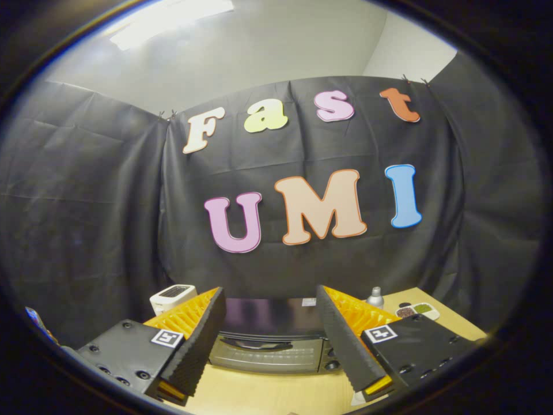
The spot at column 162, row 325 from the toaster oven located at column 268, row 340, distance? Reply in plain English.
Straight line: 30.0 cm.
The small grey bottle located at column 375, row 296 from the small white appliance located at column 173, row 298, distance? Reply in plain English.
Straight line: 68.1 cm.
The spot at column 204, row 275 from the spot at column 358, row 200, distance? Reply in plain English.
Straight line: 83.1 cm.
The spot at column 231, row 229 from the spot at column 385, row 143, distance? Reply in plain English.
Straight line: 82.4 cm.
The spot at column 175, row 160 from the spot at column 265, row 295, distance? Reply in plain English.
Straight line: 96.2 cm.
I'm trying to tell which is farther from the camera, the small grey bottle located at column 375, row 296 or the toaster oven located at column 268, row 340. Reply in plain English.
The small grey bottle lies farther out.
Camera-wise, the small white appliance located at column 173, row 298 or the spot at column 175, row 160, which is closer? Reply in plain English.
It's the small white appliance located at column 173, row 298.
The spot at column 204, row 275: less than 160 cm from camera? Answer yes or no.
yes
